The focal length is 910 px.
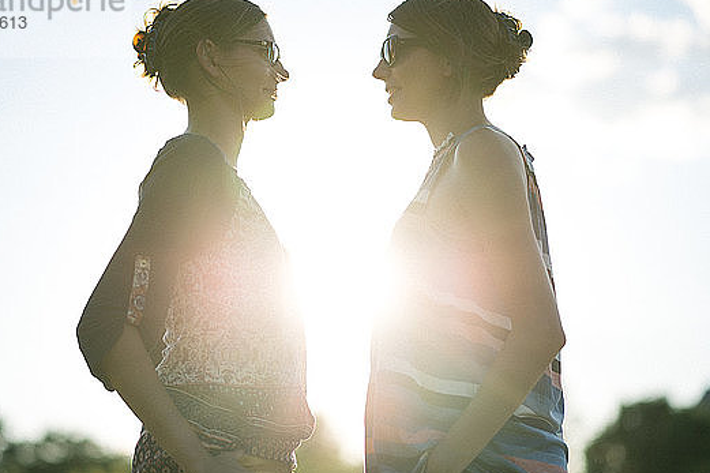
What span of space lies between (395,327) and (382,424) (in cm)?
36

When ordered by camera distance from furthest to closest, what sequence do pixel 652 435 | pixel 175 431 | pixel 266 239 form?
1. pixel 652 435
2. pixel 266 239
3. pixel 175 431

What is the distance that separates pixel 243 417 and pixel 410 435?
61cm

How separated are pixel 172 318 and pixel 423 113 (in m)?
1.46

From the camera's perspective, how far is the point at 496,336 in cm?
325

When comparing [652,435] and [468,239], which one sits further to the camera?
[652,435]

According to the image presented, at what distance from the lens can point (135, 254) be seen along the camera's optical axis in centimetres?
309

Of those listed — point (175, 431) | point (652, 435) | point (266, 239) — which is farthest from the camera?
point (652, 435)

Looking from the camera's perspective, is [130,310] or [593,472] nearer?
[130,310]

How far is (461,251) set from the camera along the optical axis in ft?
10.9

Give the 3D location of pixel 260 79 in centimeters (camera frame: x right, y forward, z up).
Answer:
(-41, 397, 69)

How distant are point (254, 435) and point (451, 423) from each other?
71 cm

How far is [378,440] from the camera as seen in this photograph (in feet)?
11.1

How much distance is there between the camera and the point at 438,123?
389 centimetres

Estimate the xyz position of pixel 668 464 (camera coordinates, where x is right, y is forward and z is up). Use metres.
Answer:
(18.85, 55.20, -13.69)

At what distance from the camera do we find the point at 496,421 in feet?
10.0

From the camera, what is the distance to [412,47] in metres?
3.98

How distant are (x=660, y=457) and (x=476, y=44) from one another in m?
56.9

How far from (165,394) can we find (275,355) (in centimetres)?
57

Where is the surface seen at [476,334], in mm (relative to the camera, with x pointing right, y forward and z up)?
(433, 3263, -351)

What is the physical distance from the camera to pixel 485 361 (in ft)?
10.6

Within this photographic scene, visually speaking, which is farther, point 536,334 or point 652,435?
point 652,435

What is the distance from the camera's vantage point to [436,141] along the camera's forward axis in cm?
389
